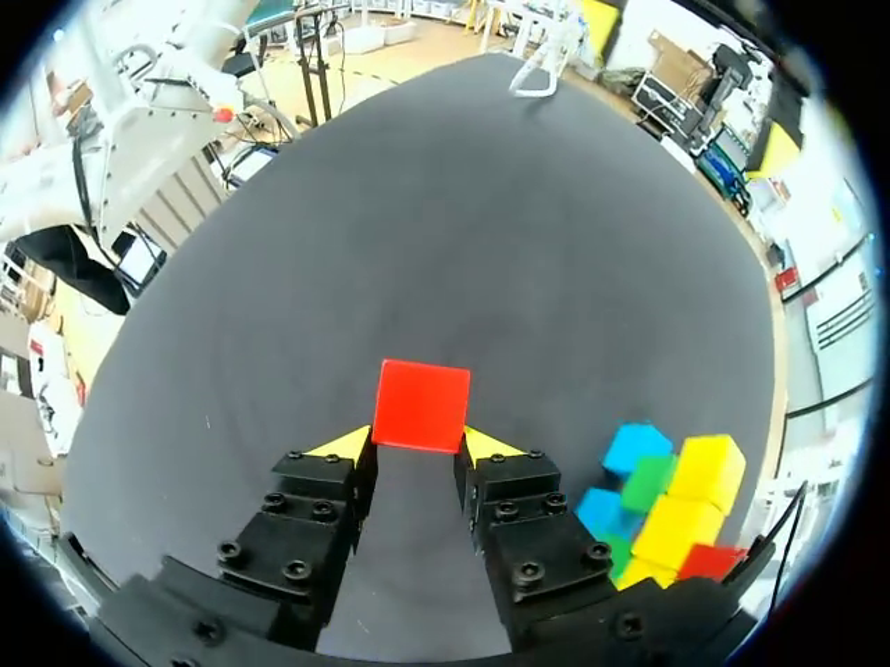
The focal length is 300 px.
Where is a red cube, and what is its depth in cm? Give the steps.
Position in the image: (422, 396)
Endpoints: (378, 400), (464, 413)
Size in the image = √((464 - 378)² + (413 - 400)²) = 87 px
Actual size ≈ 2.8 cm
Distance from the camera = focal length × actual size / size in the image = 300 × 2.8 / 87 = 9.7 cm
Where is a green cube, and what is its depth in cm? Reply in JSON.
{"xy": [647, 482], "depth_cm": 10.0}
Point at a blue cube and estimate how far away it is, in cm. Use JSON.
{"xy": [634, 441], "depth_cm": 13.1}
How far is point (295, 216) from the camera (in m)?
0.178
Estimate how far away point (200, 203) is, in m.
0.382
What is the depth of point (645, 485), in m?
0.099
